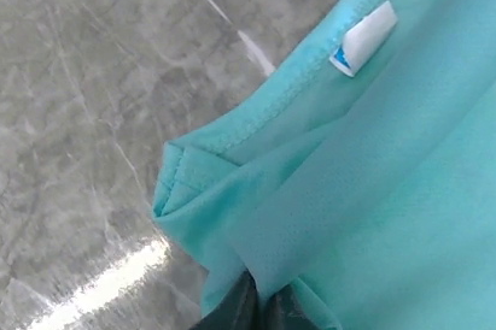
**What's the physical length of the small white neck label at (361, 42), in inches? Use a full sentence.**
The longest side of the small white neck label at (361, 42) is approximately 1.3 inches.

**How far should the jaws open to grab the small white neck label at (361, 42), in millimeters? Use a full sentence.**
Measured across, the small white neck label at (361, 42) comes to 13 millimeters.

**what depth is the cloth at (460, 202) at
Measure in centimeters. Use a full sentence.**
The cloth at (460, 202) is at a depth of 18.6 centimeters.

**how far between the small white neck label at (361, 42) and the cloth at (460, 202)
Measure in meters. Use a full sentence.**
The direct distance between the small white neck label at (361, 42) and the cloth at (460, 202) works out to 0.074 meters.

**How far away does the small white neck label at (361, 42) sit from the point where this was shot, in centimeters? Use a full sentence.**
The small white neck label at (361, 42) is at a depth of 18.5 centimeters.

